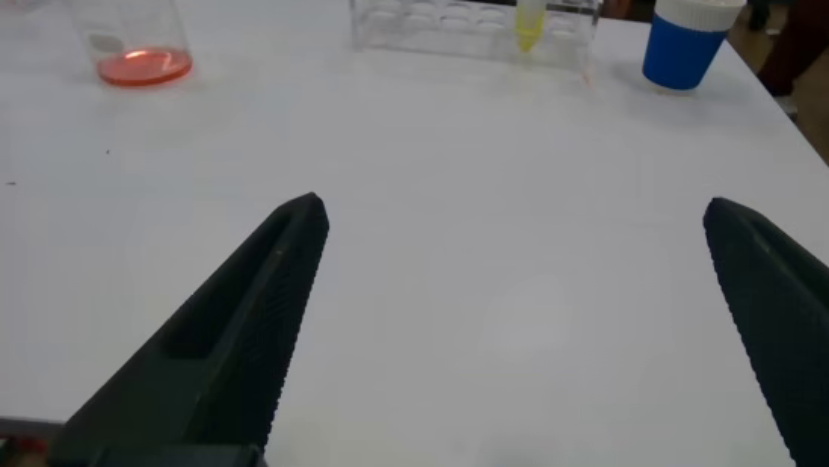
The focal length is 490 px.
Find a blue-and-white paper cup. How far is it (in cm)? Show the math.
Position in the image: (696, 14)
Opposite edges: (650, 27), (720, 40)
Size in the image = √((720 - 650)² + (40 - 27)²) = 71 px
True size ≈ 6.4 cm
Distance from the camera = focal length · true size / size in the image = 490 · 6.4 / 71 = 44.2 cm
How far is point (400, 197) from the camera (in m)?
0.340
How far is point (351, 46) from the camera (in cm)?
50.4
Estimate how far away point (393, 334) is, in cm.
26.0
